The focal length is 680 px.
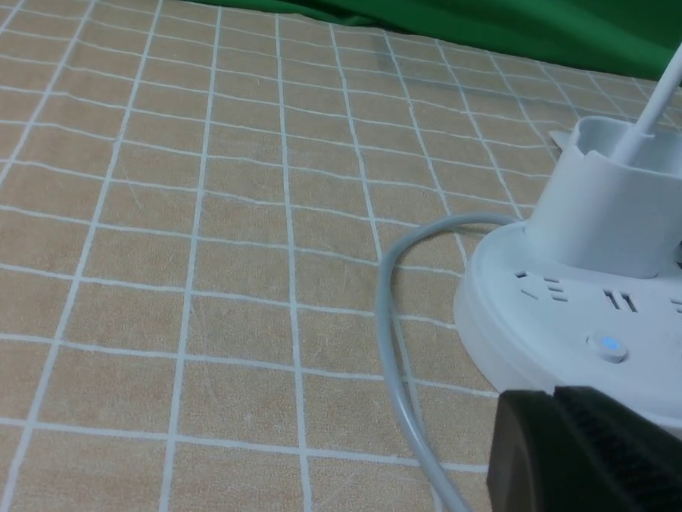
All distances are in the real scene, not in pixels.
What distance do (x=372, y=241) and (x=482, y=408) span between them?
0.116 metres

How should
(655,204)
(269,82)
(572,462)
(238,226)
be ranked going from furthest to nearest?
(269,82) → (238,226) → (655,204) → (572,462)

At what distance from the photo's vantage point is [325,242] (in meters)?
0.363

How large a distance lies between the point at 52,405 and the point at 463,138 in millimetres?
350

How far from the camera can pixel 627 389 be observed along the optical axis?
27.9cm

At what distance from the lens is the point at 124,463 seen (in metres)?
0.234

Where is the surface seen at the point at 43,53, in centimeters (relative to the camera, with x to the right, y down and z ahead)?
(-20.6, -14.0, 46.4)

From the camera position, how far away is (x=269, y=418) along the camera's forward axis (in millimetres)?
264

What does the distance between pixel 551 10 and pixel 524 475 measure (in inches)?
24.09

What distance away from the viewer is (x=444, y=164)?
1.521 feet

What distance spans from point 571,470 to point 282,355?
20.6 centimetres

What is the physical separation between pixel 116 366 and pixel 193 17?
15.49 inches

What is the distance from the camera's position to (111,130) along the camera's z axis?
405 mm

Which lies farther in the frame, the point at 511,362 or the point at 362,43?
the point at 362,43

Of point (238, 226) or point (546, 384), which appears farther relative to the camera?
point (238, 226)

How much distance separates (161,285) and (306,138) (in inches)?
7.03

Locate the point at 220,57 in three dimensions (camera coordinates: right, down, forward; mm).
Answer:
(-92, -152, 521)

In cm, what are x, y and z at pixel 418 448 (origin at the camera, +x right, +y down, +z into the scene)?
(3.0, 7.4, 26.3)

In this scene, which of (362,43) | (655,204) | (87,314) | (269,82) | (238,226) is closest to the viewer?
(87,314)

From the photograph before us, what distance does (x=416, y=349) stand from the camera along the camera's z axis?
0.313 meters

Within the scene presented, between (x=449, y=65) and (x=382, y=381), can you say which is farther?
(x=449, y=65)

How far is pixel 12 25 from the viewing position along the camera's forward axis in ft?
1.599

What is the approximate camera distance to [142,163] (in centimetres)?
38.4
